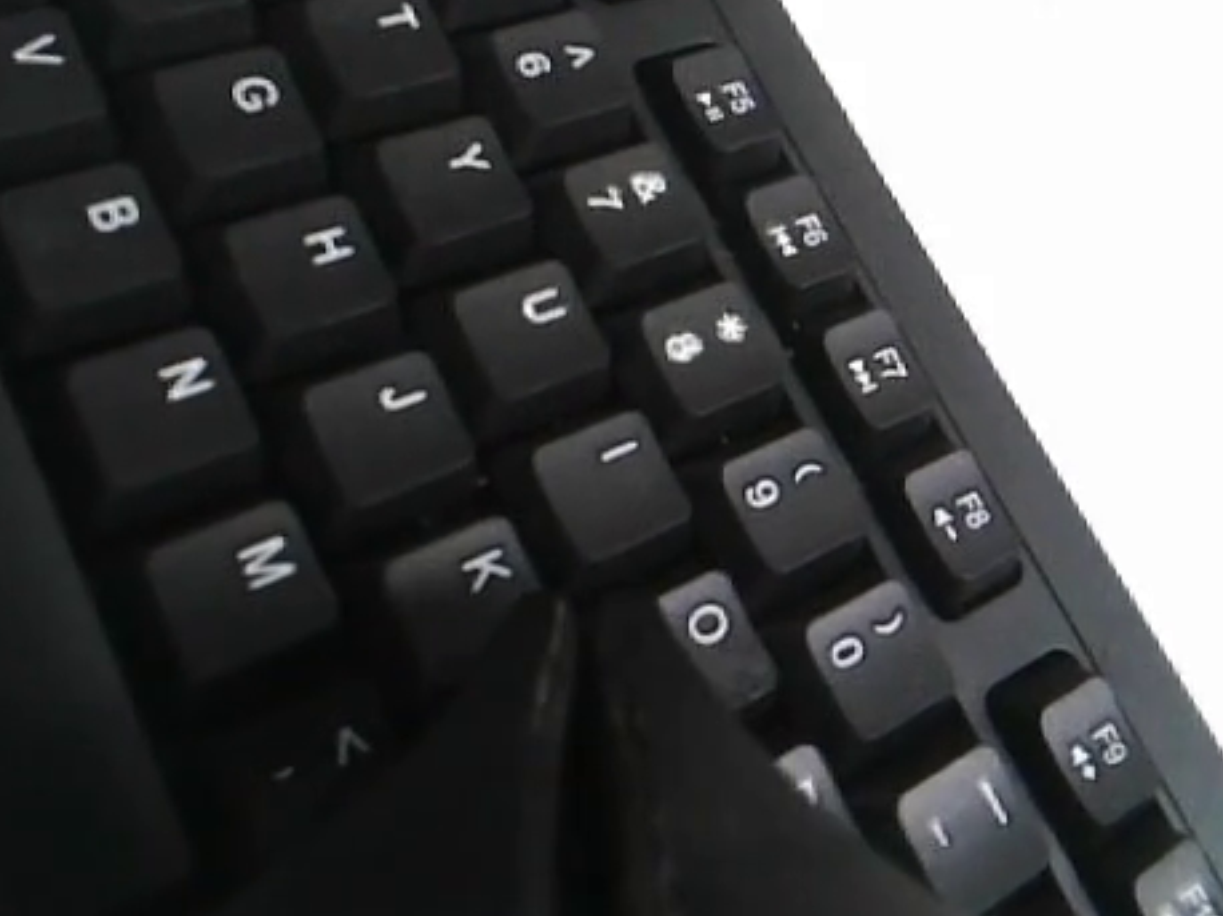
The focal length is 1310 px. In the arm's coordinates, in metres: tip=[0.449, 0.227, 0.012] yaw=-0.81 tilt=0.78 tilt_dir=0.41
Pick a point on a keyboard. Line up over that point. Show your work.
Keyboard: at (289, 239)
Spot straight below the gripper: (559, 766)
Gap right in the image ≈ -0.029 m
Gap up in the image ≈ 0.051 m
Image right, in the arm's axes = (cos(yaw), sin(yaw)) = (cos(-0.81), sin(-0.81)) = (0.689, -0.724)
Image up, in the arm's axes = (-sin(yaw), cos(yaw)) = (0.724, 0.689)
Move = gap right × image right + gap up × image up = -0.029 × (0.689, -0.724) + 0.051 × (0.724, 0.689) = (0.017, 0.056) m
Target = tip + move = (0.449, 0.227) + (0.017, 0.056) = (0.466, 0.283) m
Distance to move = √(0.017² + 0.056²) = 0.059 m
Lined up before moving (within 0.02 m)? 0.059 ≥ 0.02, so no
